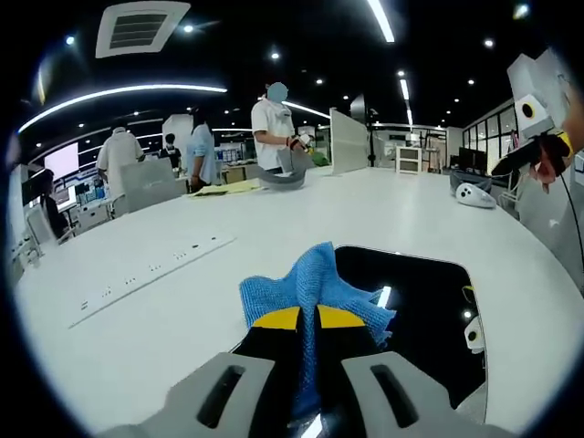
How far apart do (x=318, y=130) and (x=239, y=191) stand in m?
5.50

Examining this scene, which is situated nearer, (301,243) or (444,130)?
(301,243)

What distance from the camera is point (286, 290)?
129 mm

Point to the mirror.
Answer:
(415, 315)

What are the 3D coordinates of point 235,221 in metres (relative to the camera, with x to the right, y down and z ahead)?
(-0.129, -0.005, 0.356)

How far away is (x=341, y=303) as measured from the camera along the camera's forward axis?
0.12 metres

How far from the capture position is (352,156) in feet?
3.92

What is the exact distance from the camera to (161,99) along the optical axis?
2.99 metres

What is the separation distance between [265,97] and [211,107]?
439.0cm

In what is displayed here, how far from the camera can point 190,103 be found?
146.77 inches

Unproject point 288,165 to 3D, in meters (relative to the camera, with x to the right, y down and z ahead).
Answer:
(-0.107, -0.438, 1.409)

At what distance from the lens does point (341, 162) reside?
105.4cm

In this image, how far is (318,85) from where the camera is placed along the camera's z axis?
412.2 cm

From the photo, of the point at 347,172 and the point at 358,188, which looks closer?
the point at 358,188

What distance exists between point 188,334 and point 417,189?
725 millimetres

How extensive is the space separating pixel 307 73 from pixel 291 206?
15.197ft

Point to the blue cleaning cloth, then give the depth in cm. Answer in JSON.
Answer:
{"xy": [314, 288], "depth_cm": 12.8}

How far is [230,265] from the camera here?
0.669ft

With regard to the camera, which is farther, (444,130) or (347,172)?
(444,130)
